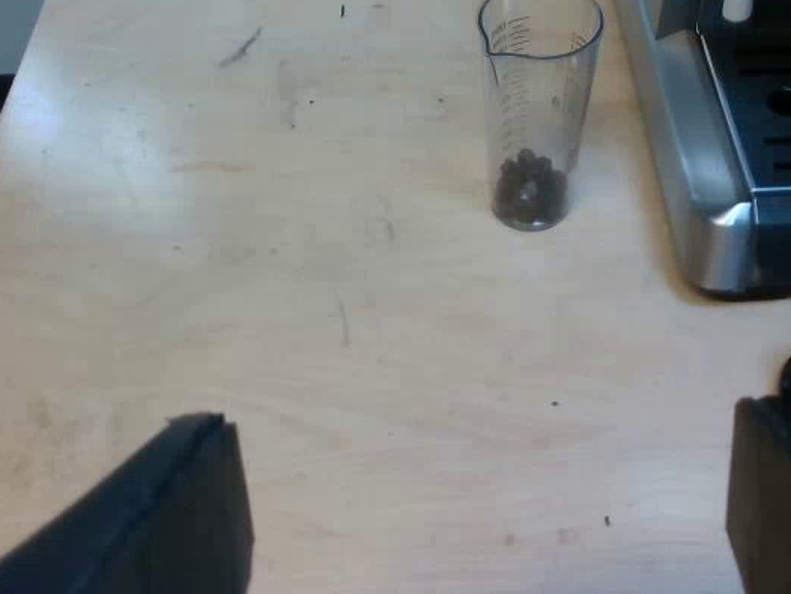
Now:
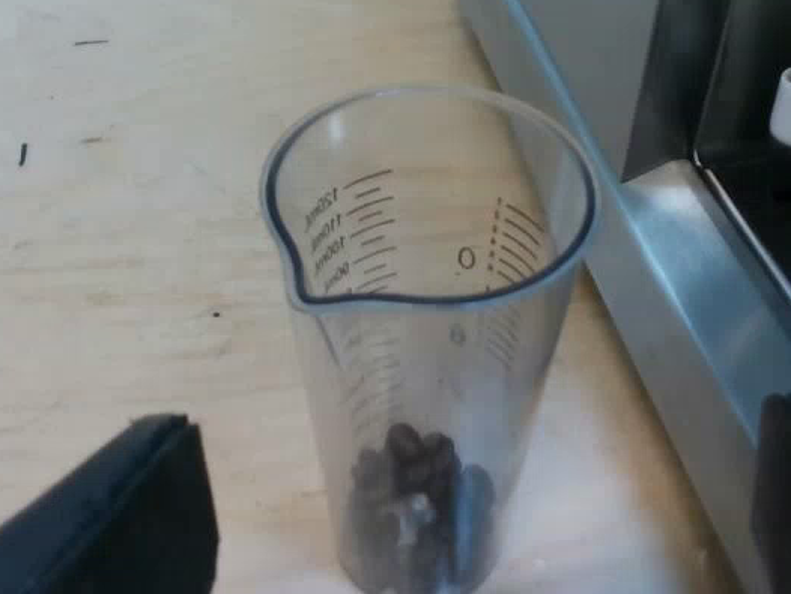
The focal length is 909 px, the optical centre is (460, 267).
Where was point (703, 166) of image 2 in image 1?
[699, 34]
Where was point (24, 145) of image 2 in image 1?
[343, 6]
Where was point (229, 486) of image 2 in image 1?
[443, 175]
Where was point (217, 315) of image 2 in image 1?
[441, 100]
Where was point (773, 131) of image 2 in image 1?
[723, 14]
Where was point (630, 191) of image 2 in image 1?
[660, 44]
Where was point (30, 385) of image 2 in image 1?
[352, 123]
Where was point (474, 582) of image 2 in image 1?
[552, 221]
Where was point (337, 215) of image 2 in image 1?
[504, 35]
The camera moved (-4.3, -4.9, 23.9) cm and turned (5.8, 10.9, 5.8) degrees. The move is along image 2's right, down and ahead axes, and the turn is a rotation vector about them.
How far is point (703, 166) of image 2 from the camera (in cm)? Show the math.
In image 1: (699, 34)
Lens distortion: small
Without the rotation = (699, 34) rotated by (-5.8, -10.9, -5.8) degrees = (499, 122)
Disparity in x = 499 - 703 = -204 px
Pixels from centre = 499 - 460 = 39 px
Depth = (focal length × move right - pixels from centre × move ahead) / disparity = (909 × (-4.3) - 39 × 23.9) / (-204) = (-3908.7 - 932.1) / (-204) = -4840.8 / (-204) = 23.7 cm
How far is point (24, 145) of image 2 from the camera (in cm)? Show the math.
In image 1: (343, 6)
Lens distortion: small
Without the rotation = (343, 6) rotated by (-5.8, -10.9, -5.8) degrees = (143, 116)
Disparity in x = 143 - 24 = 119 px
Pixels from centre = 143 - 460 = -317 px
Depth = (focal length × move right - pixels from centre × move ahead) / disparity = (909 × (-4.3) - (-317) × 23.9) / 119 = (-3908.7 - (-7576.3)) / 119 = 3667.6 / 119 = 30.8 cm
